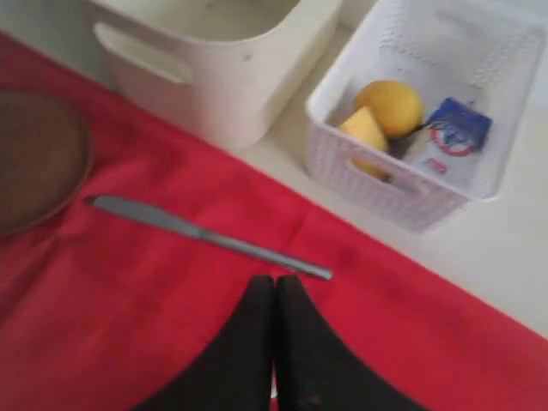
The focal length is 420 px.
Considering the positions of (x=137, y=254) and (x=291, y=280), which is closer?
(x=291, y=280)

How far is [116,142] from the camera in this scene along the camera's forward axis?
378 mm

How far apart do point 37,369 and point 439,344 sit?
0.283 meters

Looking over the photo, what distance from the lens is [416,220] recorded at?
0.351 meters

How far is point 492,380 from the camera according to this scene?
0.309 m

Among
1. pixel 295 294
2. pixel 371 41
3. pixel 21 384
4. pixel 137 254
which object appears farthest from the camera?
pixel 371 41

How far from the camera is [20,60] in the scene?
0.414 m

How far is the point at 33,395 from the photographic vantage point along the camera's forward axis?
286 mm

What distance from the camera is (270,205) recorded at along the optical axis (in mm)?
362

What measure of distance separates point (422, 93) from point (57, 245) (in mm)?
374

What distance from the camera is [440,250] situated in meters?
0.362

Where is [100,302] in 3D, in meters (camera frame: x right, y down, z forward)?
(-0.128, 0.071, 0.317)

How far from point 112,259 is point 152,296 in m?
0.044

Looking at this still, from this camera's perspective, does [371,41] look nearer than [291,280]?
No

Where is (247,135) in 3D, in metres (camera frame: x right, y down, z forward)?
(-0.023, -0.061, 0.371)

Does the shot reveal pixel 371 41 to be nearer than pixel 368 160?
No

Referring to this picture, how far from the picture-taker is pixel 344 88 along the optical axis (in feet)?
1.311

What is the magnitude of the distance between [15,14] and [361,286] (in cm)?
44.9

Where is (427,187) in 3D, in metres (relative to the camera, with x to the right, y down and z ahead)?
(0.109, -0.013, 0.302)

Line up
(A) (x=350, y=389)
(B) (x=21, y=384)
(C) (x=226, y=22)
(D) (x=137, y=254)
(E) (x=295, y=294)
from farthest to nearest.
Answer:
(C) (x=226, y=22) > (D) (x=137, y=254) > (B) (x=21, y=384) > (E) (x=295, y=294) > (A) (x=350, y=389)

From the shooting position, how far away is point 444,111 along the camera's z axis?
377 mm

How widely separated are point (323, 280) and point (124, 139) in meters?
0.215

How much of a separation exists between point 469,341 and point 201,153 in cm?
26.1
